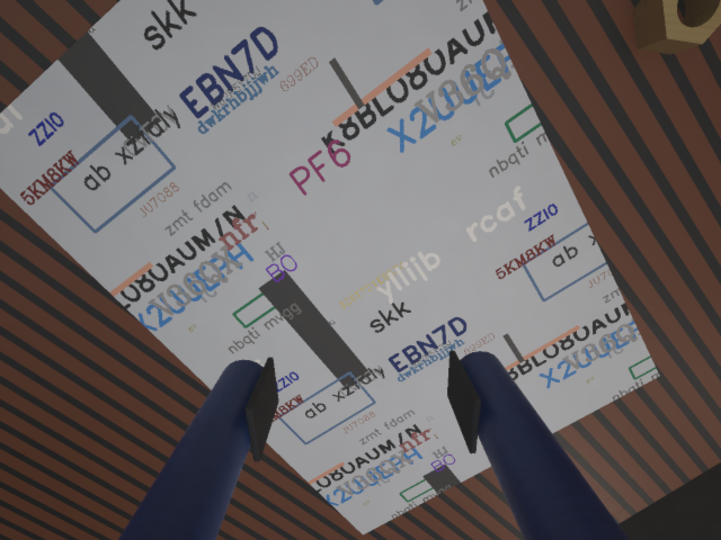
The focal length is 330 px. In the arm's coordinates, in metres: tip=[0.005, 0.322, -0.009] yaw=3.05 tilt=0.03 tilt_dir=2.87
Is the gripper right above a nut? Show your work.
Nut: at (667, 28)
Going straight down, the gripper lands at: (355, 288)
Gap right in the image ≈ 0.121 m
Gap up in the image ≈ 0.106 m
Image right, in the arm's axes = (cos(yaw), sin(yaw)) = (cos(3.05), sin(3.05)) = (-0.996, 0.091)
Image up, in the arm's axes = (-sin(yaw), cos(yaw)) = (-0.091, -0.996)
Move = gap right * image right + gap up * image up = 0.121 * (-0.996, 0.091) + 0.106 * (-0.091, -0.996) = (-0.130, -0.095) m
Goal = tip + move = (0.005, 0.322) + (-0.130, -0.095) = (-0.125, 0.227) m
Distance to move = sqrt((-0.130)^2 + (-0.095)^2) = 0.161 m
Lined up (within 0.02 m)? 0.161 >= 0.02, so no
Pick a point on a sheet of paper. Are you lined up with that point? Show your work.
Sheet of paper: at (328, 222)
Going straight down, the gripper lands at: (355, 288)
Gap right in the image ≈ -0.012 m
Gap up in the image ≈ 0.035 m
Image right, in the arm's axes = (cos(yaw), sin(yaw)) = (cos(3.05), sin(3.05)) = (-0.996, 0.091)
Image up, in the arm's axes = (-sin(yaw), cos(yaw)) = (-0.091, -0.996)
Move = gap right * image right + gap up * image up = -0.012 * (-0.996, 0.091) + 0.035 * (-0.091, -0.996) = (0.009, -0.036) m
Goal = tip + move = (0.005, 0.322) + (0.009, -0.036) = (0.014, 0.286) m
Distance to move = sqrt(0.009^2 + (-0.036)^2) = 0.037 m
Lined up (within 0.02 m)? 0.037 >= 0.02, so no
